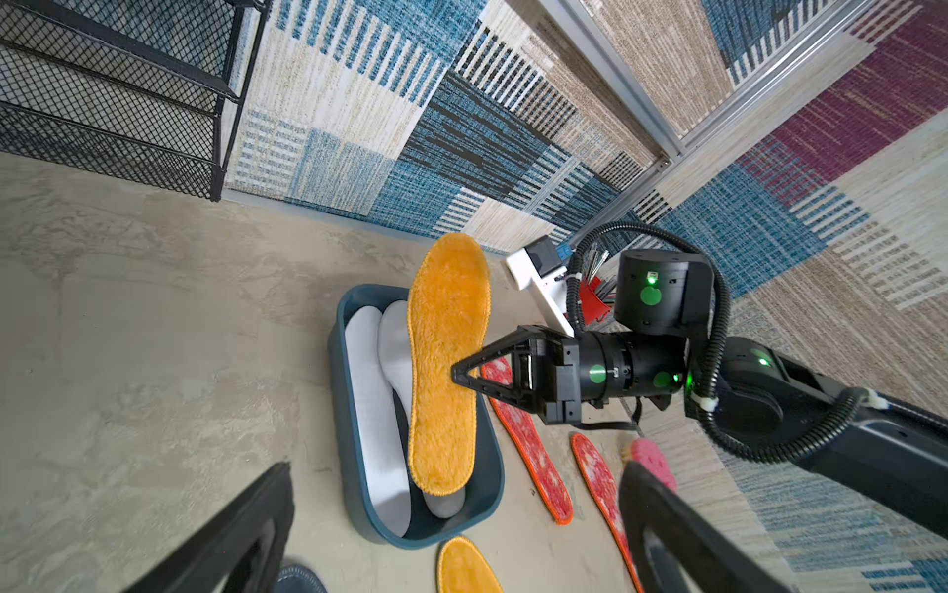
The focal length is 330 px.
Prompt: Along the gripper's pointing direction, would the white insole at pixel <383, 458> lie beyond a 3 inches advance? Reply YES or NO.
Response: YES

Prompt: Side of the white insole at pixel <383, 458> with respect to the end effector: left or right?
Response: Left

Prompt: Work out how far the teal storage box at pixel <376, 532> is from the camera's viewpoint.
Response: 10.0 inches

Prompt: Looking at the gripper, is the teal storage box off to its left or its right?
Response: Left

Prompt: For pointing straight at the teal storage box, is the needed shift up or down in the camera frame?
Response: Down

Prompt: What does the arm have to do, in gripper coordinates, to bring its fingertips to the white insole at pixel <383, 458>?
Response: Left: 3.0 inches; down: 8.1 inches; forward: 6.4 inches

